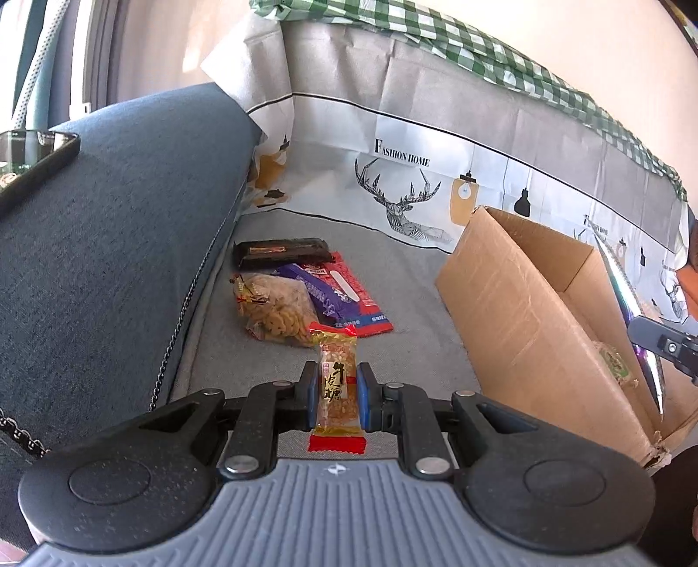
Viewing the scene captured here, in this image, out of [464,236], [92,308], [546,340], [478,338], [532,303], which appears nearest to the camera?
[92,308]

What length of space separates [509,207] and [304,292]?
58.9cm

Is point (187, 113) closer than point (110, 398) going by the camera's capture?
No

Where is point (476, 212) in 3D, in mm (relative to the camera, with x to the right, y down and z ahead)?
(170, -99, 368)

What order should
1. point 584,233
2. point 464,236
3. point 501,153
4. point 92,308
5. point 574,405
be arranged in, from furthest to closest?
point 584,233 → point 501,153 → point 464,236 → point 574,405 → point 92,308

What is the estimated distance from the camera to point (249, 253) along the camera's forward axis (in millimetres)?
359

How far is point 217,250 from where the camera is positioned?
356 mm

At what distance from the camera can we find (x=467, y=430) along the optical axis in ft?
0.258

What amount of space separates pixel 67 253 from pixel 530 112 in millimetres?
841

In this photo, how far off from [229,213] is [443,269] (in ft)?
0.966

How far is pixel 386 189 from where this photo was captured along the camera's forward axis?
624 mm

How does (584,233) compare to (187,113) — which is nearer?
(187,113)

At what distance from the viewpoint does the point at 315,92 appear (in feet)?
1.671

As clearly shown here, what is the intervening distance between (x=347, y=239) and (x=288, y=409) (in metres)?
0.381

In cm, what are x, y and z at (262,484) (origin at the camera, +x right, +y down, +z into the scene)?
(-1.5, 3.7, 5.4)

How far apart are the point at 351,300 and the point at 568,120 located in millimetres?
779

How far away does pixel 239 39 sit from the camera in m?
0.415

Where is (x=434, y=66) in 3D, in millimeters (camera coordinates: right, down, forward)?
(194, -458, 522)

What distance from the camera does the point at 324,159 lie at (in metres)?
0.573

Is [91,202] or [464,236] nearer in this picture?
[91,202]

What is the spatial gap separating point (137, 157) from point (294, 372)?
8.27 inches

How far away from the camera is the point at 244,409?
3.27 inches

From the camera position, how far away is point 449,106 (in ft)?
1.847
